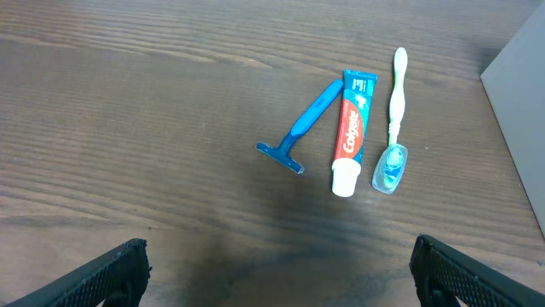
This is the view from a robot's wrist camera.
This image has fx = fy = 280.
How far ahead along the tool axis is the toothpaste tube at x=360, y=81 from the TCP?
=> 8.0 inches
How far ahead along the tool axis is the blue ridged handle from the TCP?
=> 6.2 inches
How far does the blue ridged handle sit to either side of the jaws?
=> 1.2 inches to the right
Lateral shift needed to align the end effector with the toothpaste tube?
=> 3.3 inches to the right
